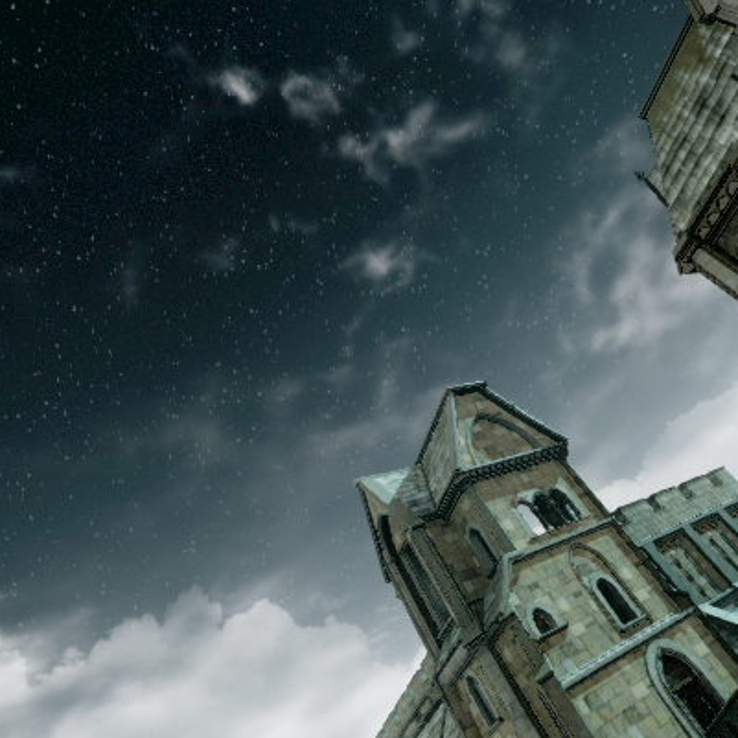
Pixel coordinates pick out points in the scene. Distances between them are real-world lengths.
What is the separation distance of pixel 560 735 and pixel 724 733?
508cm

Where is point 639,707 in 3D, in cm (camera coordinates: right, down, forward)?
(904, 1116, 1869)

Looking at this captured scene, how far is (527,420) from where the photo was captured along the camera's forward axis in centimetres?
2794

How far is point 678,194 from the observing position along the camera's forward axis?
65.7 ft

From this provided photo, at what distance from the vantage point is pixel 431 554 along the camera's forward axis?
24514mm

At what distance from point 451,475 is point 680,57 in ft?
61.2

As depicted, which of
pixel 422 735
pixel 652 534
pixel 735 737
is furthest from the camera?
pixel 422 735

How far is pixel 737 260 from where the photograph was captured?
18.0 m

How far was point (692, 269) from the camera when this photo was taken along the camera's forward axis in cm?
1932

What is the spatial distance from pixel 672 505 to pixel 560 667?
1447cm

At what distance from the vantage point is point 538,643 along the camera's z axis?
20.0 meters

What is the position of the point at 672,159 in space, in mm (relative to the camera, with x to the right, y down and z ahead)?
(11397, -7789, 20641)

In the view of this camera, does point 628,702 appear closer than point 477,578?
Yes

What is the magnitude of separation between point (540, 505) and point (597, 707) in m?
11.0

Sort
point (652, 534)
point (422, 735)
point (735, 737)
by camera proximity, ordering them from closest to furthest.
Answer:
point (735, 737) < point (652, 534) < point (422, 735)

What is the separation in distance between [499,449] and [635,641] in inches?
373

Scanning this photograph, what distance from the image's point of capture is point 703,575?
26879mm

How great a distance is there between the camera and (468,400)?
28497 millimetres

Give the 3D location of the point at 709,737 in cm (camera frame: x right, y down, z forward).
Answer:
(1107, 1185, 1802)

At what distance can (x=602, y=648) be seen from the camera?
20.3 metres

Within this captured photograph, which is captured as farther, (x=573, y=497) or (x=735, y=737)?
(x=573, y=497)

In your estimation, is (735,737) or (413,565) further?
(413,565)

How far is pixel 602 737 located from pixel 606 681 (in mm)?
1799
